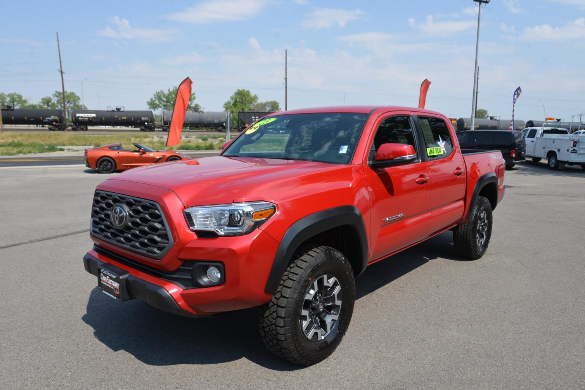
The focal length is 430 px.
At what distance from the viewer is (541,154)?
2041 cm

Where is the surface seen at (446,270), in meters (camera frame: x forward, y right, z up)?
(5.40, 1.91, -0.94)

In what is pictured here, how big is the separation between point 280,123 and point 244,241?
2165 mm

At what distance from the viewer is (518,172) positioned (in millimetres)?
18359

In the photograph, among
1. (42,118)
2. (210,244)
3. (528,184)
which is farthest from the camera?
(42,118)

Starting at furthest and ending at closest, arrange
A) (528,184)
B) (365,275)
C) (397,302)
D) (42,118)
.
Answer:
(42,118) > (528,184) > (365,275) > (397,302)

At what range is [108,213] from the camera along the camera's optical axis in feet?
11.0

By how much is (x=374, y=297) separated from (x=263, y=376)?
1788 millimetres

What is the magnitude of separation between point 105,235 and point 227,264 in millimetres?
1250

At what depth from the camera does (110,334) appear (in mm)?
3665

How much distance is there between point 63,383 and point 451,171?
419cm

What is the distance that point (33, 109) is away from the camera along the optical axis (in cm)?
6201

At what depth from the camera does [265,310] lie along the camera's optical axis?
2.96 metres

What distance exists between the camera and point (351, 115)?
4.13 meters

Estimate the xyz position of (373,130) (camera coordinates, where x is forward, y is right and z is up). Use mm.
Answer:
(3909, 732, 582)

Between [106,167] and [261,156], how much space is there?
45.7ft

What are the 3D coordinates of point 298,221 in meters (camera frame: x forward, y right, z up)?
(2.97, 0.04, -0.18)

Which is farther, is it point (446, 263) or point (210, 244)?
point (446, 263)

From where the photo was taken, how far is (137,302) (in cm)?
440

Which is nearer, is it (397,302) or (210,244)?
(210,244)

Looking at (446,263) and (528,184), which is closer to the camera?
(446,263)

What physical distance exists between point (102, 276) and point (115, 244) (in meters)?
0.27

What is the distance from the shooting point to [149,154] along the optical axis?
16.8 metres
